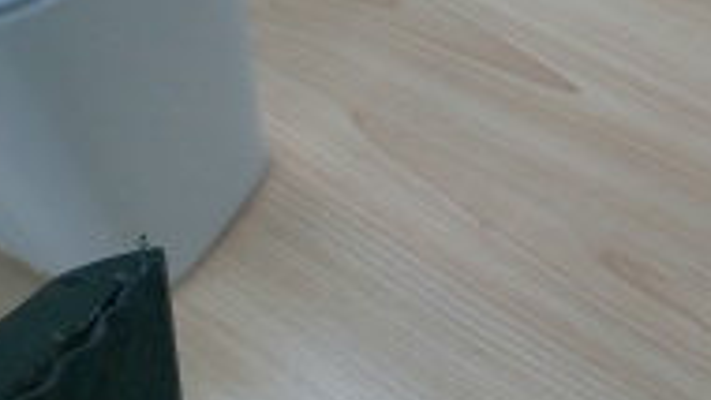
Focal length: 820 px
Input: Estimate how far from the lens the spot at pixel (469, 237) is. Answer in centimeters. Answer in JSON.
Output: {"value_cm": 23.9}
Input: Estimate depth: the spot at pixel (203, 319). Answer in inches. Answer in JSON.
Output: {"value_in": 9.0}
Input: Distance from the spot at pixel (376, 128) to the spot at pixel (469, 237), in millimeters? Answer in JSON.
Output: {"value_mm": 49}
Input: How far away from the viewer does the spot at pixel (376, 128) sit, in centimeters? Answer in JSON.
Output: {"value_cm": 26.2}
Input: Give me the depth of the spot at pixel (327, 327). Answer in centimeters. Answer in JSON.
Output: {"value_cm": 22.6}
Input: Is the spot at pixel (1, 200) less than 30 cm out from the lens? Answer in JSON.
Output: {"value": true}
